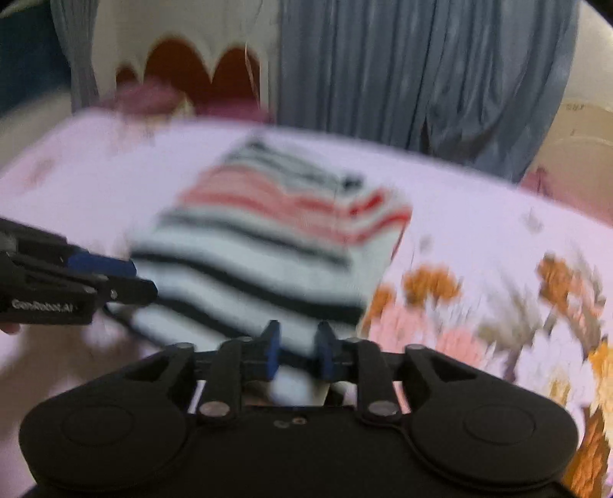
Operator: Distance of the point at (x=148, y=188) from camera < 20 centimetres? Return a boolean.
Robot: false
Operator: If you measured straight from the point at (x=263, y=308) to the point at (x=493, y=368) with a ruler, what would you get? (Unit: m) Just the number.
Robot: 0.200
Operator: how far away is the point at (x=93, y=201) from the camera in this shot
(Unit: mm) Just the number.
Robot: 342
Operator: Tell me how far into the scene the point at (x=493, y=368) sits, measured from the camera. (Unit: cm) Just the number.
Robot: 19.3
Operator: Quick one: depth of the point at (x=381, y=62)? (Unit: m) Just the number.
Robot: 1.119
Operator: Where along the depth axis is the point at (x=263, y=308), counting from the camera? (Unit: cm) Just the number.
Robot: 18.8
